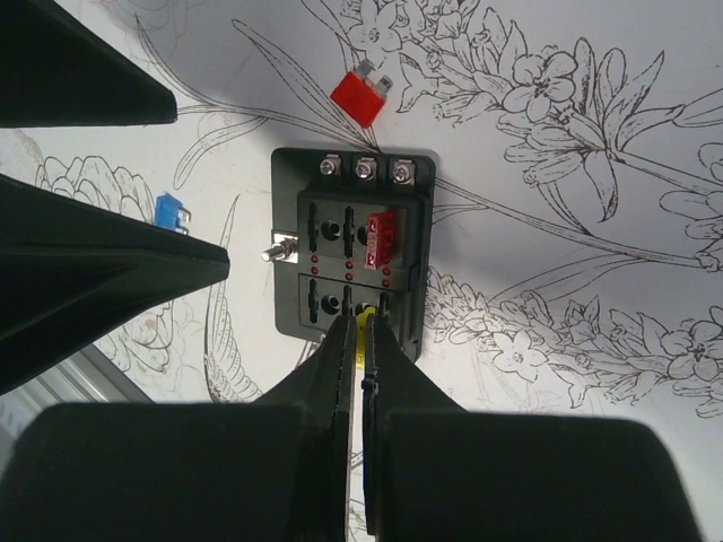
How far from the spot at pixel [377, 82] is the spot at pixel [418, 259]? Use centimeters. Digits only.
6.7
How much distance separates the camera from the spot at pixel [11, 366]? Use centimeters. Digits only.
11.9
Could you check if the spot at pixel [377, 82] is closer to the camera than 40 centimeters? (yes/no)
Yes
